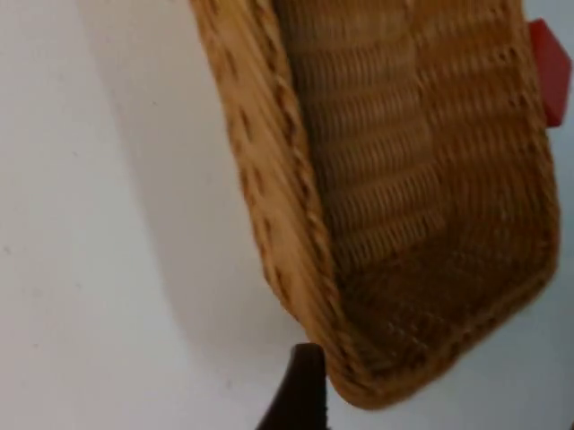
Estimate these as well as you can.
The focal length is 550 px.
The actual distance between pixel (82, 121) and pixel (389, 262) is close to 174 millimetres.
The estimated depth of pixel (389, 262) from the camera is 304 millimetres.
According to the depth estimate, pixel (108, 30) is 218 millimetres from the camera.
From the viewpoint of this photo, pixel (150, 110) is 227 millimetres away.
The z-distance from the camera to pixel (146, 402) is 222 millimetres.
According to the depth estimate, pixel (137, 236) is 222 millimetres from the camera.
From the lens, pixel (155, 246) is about 226 millimetres away.
